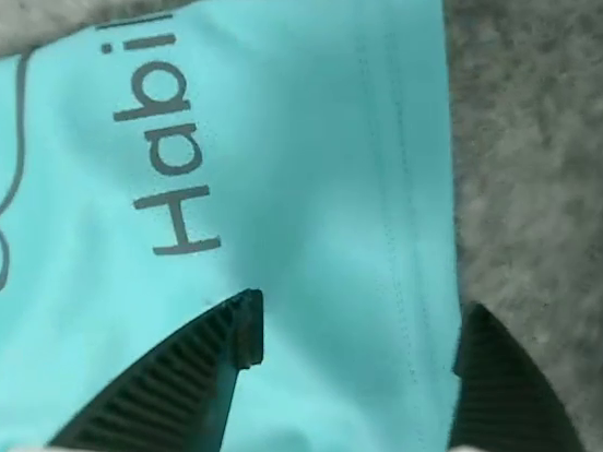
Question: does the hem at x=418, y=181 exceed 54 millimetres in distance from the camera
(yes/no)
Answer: yes

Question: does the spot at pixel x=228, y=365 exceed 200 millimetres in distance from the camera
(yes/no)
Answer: no

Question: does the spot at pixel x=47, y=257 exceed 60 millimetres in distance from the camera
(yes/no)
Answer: yes

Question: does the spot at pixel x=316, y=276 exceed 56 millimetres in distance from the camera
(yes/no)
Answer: yes

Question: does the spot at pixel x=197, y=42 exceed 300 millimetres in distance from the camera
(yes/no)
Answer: no

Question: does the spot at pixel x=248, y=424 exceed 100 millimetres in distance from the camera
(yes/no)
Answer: yes

